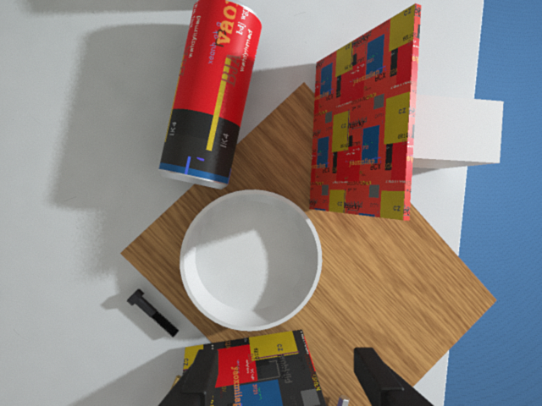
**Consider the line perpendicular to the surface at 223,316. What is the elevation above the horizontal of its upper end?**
12°

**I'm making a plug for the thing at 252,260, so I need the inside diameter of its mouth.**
0.11 m

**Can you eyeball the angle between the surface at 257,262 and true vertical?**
90°

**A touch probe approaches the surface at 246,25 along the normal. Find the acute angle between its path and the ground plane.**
53°

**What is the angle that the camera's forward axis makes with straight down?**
7°

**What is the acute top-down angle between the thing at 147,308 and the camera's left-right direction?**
45°

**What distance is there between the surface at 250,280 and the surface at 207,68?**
0.17 m

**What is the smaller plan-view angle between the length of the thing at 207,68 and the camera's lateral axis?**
78°

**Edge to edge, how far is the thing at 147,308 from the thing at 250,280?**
0.03 m

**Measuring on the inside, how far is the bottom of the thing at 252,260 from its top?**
0.02 m

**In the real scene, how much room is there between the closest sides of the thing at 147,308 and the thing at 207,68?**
0.09 m

